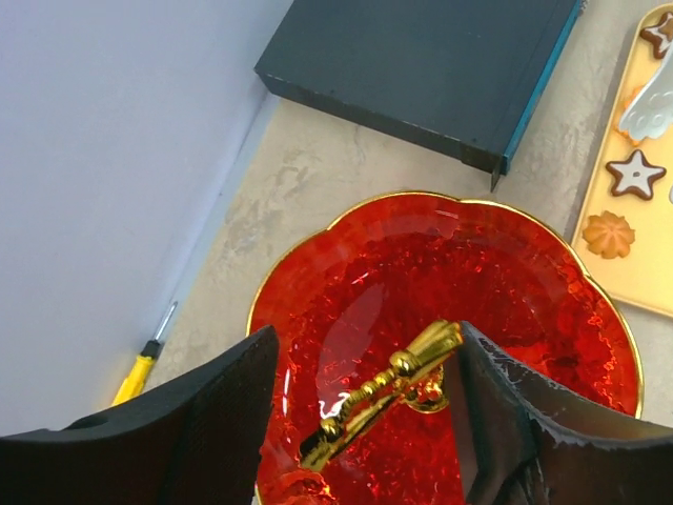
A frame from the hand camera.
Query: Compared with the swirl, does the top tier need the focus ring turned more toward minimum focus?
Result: Yes.
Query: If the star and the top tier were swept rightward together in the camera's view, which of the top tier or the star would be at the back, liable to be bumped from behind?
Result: The top tier.
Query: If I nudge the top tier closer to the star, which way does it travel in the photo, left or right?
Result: Right.
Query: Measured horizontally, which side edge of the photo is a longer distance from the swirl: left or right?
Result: Left.
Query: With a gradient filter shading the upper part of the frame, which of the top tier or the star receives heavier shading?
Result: The star.
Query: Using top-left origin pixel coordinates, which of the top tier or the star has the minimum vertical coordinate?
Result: The star.
